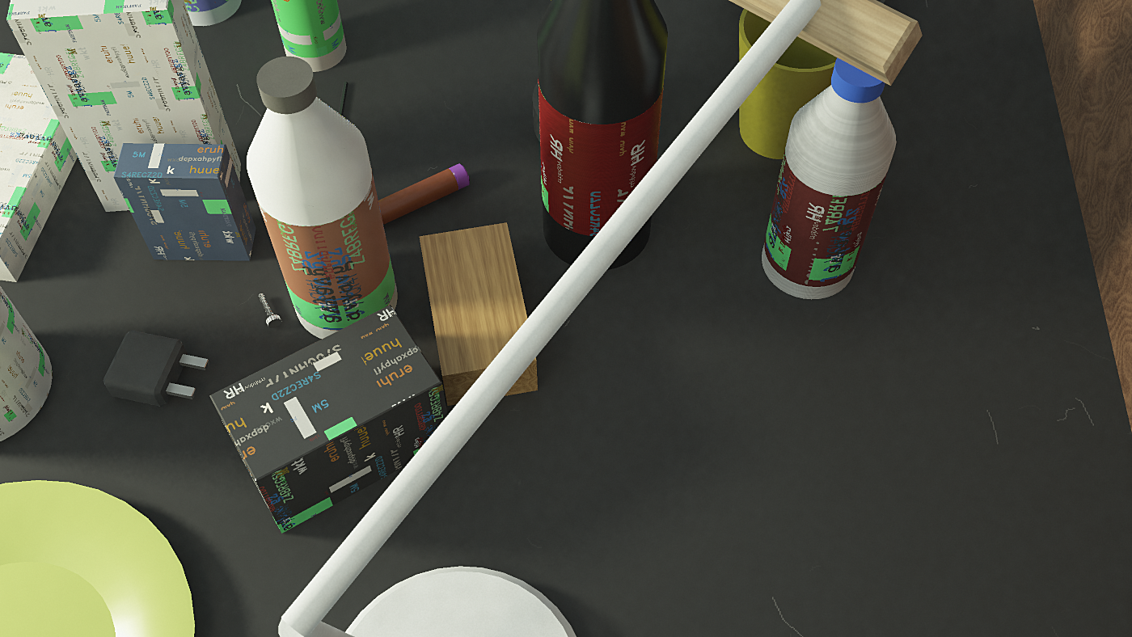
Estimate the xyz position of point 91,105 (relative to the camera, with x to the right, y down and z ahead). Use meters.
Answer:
(-0.304, -0.136, 0.788)

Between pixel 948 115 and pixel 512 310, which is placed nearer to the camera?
pixel 512 310

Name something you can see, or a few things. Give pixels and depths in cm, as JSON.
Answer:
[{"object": "charger", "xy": [150, 369], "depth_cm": 78.4}, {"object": "bottle", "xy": [829, 186], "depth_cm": 73.6}]

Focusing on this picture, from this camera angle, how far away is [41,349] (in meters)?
0.79

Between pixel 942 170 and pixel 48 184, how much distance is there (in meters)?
0.64

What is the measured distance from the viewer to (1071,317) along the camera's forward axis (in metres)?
0.83

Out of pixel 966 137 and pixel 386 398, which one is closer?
pixel 386 398

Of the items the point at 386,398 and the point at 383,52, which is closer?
the point at 386,398

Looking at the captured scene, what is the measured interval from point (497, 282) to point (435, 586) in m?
0.20

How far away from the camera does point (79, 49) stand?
0.75 meters

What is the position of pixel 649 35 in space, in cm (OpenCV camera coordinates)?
(4.7, -15.9, 69.1)

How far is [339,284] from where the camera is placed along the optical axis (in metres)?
0.76

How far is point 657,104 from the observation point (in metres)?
0.74

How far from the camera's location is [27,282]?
0.85 metres

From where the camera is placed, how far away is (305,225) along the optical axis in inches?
27.97

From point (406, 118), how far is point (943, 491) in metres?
0.47

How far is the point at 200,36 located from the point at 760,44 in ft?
1.96

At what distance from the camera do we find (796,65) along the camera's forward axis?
2.955 feet
